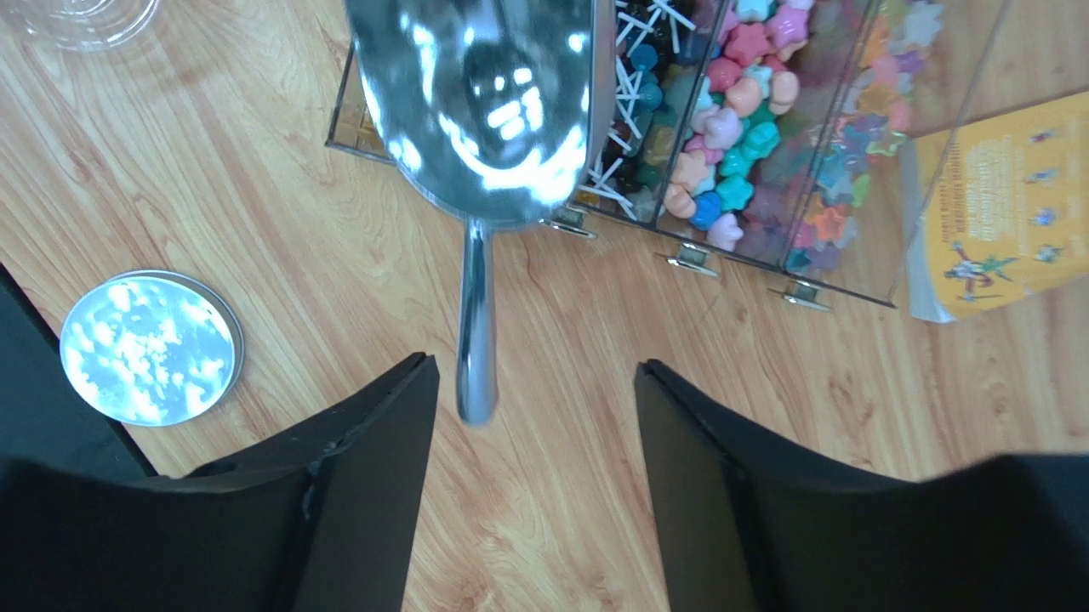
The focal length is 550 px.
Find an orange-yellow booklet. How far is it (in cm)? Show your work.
Location: (1000, 239)
Endpoints: (998, 116), (998, 307)
Size in pixels = 307 - 116 = 191 px
Actual size ≈ 13.0 cm
Depth = focal length · actual size / size in pixels = 550 · 13.0 / 191 = 37.4 cm
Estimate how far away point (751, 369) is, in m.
0.386
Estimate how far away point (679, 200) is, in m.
0.325
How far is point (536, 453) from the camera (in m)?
0.366
